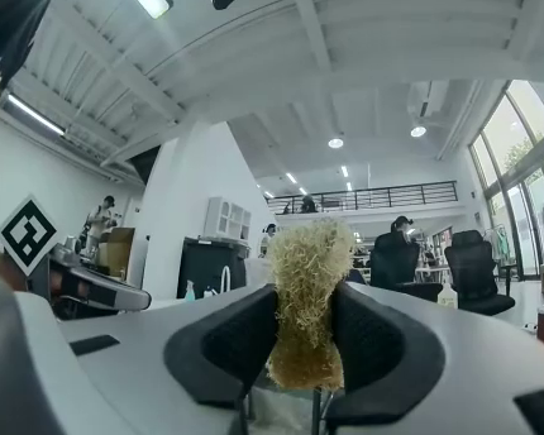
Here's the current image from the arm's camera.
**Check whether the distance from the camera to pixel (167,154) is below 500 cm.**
yes

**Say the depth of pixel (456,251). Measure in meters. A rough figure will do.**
about 1.43 m

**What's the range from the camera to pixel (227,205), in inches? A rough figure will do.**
about 133 in

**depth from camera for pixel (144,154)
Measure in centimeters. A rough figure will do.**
about 296 cm

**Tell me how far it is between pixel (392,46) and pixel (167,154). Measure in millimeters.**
about 2880 mm

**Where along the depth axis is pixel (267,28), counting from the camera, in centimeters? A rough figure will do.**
about 109 cm

